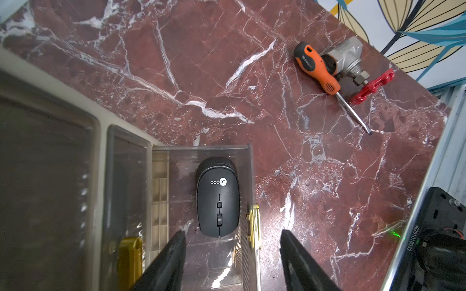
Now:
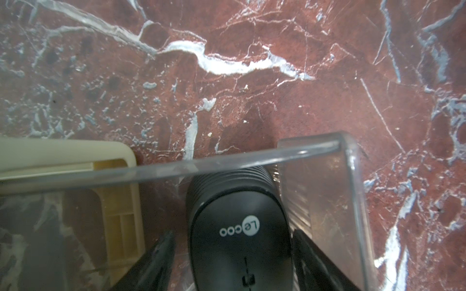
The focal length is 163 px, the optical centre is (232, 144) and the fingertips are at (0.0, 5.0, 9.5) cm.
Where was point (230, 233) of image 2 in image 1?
[214, 183]
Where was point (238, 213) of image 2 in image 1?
[218, 176]
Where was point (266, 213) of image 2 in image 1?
[229, 177]
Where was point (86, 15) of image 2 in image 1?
[148, 84]
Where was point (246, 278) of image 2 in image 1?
[218, 204]
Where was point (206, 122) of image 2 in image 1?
[203, 138]
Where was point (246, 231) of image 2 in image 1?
[221, 183]
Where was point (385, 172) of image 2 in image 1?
[284, 166]
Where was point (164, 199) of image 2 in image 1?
[180, 174]
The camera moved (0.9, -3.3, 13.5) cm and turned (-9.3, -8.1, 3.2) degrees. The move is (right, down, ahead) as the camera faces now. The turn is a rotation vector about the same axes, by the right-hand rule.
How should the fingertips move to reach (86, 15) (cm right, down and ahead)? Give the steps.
In image 1: (148, 84)
Lens distortion: small
Corrected for the turn = (148, 84) rotated by (9.3, 8.1, -3.2) degrees = (167, 61)
Shift in x = 167 − 86 = 81 px
Pixels from centre = 167 − 232 = -65 px
Depth = (focal length × move right − pixels from centre × move ahead) ÷ shift = (163 × 0.9 − (-65) × 13.5) ÷ 81 = (146.7 − (-877.5)) ÷ 81 = 1024.2 ÷ 81 = 12.6 cm
Right of the camera ≈ -11.3 cm
Down from the camera ≈ -9.3 cm
Offset = (right, down, depth) − fingertips = (-11.3, -9.3, 12.6) − (0.0, 5.0, 9.5) = (-11.3, -14.3, 3.1) cm
Between the fingers? no
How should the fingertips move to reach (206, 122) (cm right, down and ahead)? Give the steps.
In image 1: (203, 138)
Lens distortion: small
Corrected for the turn = (203, 138) rotated by (9.3, 8.1, -3.2) degrees = (225, 112)
Shift in x = 225 − 206 = 19 px
Pixels from centre = 225 − 232 = -7 px
Depth = (focal length × move right − pixels from centre × move ahead) ÷ shift = (163 × 0.9 − (-7) × 13.5) ÷ 19 = (146.7 − (-94.5)) ÷ 19 = 241.2 ÷ 19 = 12.7 cm
Right of the camera = (x − centre x) × depth ÷ focal length = (206 − 232) × 12.7 ÷ 163 = -2.0 cm
Down from the camera = (y − centre y) × depth ÷ focal length = (122 − 144) × 12.7 ÷ 163 = -1.7 cm
Offset = (right, down, depth) − fingertips = (-2.0, -1.7, 12.7) − (0.0, 5.0, 9.5) = (-2.0, -6.7, 3.2) cm
Between the fingers? no
